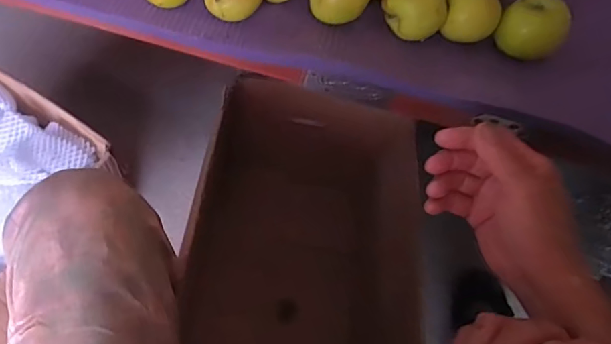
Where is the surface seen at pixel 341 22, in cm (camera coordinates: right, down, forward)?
(3.4, -15.6, 51.8)

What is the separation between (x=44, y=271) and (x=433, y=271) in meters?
0.613

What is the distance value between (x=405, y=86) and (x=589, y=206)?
1.588 feet

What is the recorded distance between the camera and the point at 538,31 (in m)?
0.520

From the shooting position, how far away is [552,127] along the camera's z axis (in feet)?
1.773

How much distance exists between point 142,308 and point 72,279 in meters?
0.062

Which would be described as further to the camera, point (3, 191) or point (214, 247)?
point (214, 247)

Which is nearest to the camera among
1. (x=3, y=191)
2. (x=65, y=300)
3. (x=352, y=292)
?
(x=65, y=300)

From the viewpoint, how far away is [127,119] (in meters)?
1.035

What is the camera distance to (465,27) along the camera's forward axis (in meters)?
0.520

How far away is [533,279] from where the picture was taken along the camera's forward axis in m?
0.370

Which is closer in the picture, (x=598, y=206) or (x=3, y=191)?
(x=3, y=191)

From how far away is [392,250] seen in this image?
74.9 cm

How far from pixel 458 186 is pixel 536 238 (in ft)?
0.245

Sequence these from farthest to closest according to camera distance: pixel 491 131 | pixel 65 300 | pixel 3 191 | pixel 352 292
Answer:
pixel 352 292 → pixel 3 191 → pixel 491 131 → pixel 65 300

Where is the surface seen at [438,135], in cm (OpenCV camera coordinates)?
(9.9, -2.9, 40.8)

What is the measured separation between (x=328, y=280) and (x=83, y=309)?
1.537 ft

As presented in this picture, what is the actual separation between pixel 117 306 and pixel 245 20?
1.036ft

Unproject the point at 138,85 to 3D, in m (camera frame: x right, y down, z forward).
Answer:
(-0.363, -0.187, 1.011)

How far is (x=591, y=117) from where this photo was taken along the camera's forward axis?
1.794 ft

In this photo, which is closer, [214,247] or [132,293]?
[132,293]

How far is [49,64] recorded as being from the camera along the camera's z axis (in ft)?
3.238

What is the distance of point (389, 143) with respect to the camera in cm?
80.3
